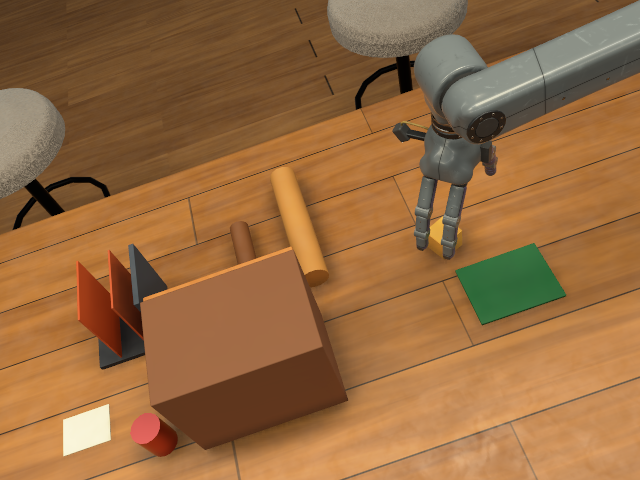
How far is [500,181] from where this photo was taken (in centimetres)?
123.6

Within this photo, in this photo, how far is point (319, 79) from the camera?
269.3 centimetres

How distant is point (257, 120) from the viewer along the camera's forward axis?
262.4cm

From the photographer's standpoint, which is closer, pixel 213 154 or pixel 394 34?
pixel 394 34

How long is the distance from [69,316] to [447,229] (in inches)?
32.12

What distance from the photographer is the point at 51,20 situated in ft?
11.332

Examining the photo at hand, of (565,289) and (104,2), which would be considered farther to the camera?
(104,2)

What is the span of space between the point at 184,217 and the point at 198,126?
1417 mm

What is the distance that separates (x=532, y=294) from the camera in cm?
107.5

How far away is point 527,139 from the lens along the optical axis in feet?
4.209

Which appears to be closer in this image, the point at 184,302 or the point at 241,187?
the point at 184,302

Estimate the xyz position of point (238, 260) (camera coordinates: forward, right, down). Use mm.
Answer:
(1216, -163, 41)

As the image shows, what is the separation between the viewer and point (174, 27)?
124.39 inches

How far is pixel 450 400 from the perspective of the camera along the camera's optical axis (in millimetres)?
1004

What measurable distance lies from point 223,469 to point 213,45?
95.29 inches

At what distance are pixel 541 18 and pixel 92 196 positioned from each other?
205.9 cm

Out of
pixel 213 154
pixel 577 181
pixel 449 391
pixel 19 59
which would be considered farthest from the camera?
pixel 19 59

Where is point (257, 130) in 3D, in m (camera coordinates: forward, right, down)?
(2.588, -0.265, -0.465)

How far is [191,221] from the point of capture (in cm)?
134.6

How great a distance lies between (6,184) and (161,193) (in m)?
0.534

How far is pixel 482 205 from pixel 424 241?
322 millimetres

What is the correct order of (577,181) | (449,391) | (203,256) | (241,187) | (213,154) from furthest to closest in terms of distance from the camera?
1. (213,154)
2. (241,187)
3. (203,256)
4. (577,181)
5. (449,391)

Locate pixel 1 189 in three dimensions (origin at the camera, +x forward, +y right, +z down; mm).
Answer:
(1650, -862, -137)
